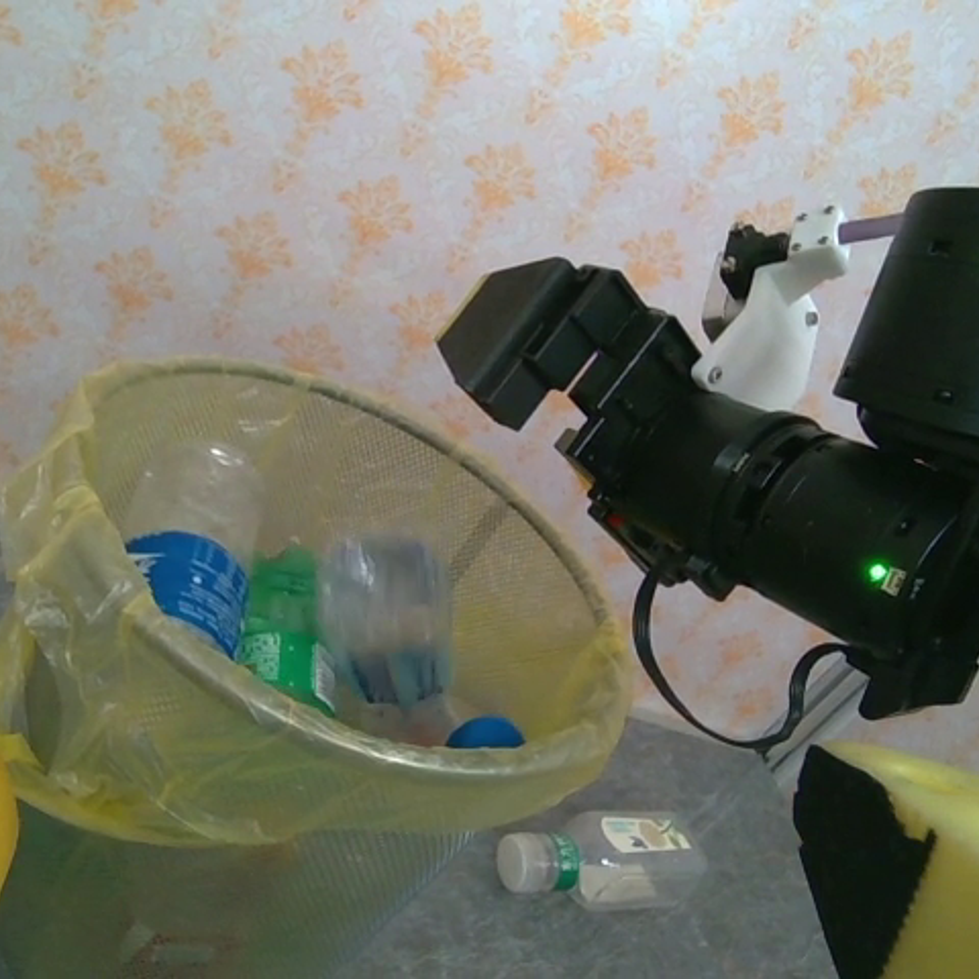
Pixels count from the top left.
(1) is the bin at (x=217, y=831) closer to the camera than the white cap at (x=525, y=857) or farther? one word please
Solution: Closer.
(2) Which vertical direction in the image is the white cap at (x=525, y=857) from the blue label at (x=198, y=582)? Answer up or down.
Solution: Down.
(3) From what you can see on screen, is the stray bottle at (x=619, y=861) up or down from the blue label at (x=198, y=582)?
Solution: Down.
(4) The white cap at (x=525, y=857) wider than 2.7 centimeters? Answer yes or no.
Solution: Yes.
